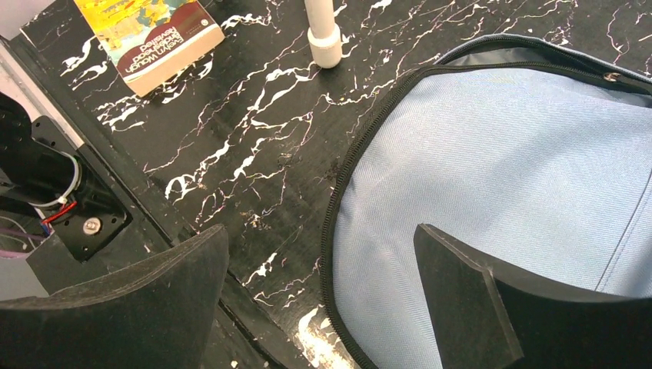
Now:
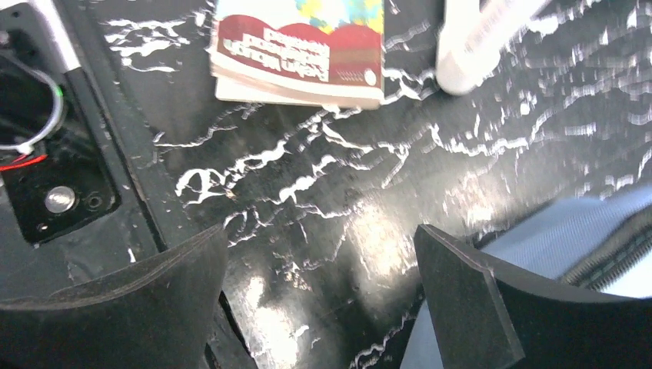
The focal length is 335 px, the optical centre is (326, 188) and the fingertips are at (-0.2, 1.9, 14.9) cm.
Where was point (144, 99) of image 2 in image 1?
[130, 147]
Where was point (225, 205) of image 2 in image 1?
[199, 194]
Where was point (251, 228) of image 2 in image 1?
[220, 202]
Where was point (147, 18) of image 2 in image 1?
[120, 97]
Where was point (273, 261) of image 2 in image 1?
[240, 218]
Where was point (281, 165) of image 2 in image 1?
[229, 155]
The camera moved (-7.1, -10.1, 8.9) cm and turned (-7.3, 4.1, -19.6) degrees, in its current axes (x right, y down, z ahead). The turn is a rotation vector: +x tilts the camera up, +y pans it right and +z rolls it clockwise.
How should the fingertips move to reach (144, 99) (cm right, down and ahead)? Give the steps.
In image 1: (130, 147)
Lens distortion: small
With the camera's turn undone = (130, 147) rotated by (7.3, -4.1, 19.6) degrees = (124, 27)
Shift in y = 27 - 99 = -72 px
Pixels from centre = 27 - 188 = -161 px
Depth = (focal length * move down - pixels from centre * move ahead) / shift = (335 * (-10.1) - (-161) * 8.9) / (-72) = (-3383.5 - (-1432.9)) / (-72) = -1950.6 / (-72) = 27.1 cm
Right of the camera ~ -14.9 cm
Down from the camera ~ -7.2 cm
Offset = (right, down, depth) - fingertips = (-14.9, -7.2, 27.1) - (-0.2, 1.9, 14.9) = (-14.7, -9.1, 12.2) cm
Is that point where the fingertips would close? no
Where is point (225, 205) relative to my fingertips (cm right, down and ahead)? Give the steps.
In image 1: (199, 194)
Lens distortion: small
With the camera's turn undone = (199, 194) rotated by (7.3, -4.1, 19.6) degrees = (182, 102)
Shift in y = 102 - 205 = -103 px
Pixels from centre = 102 - 188 = -86 px
Depth = (focal length * move down - pixels from centre * move ahead) / shift = (335 * (-10.1) - (-86) * 8.9) / (-103) = (-3383.5 - (-765.4)) / (-103) = -2618.1 / (-103) = 25.4 cm
Right of the camera = (x - centre x) * depth / focal length = (225 - 326) * 25.4 / 335 = -7.7 cm
Down from the camera = (y - centre y) * depth / focal length = (205 - 188) * 25.4 / 335 = 1.3 cm
Offset = (right, down, depth) - fingertips = (-7.7, 1.3, 25.4) - (-0.2, 1.9, 14.9) = (-7.5, -0.6, 10.5) cm
Is that point where the fingertips would close? no
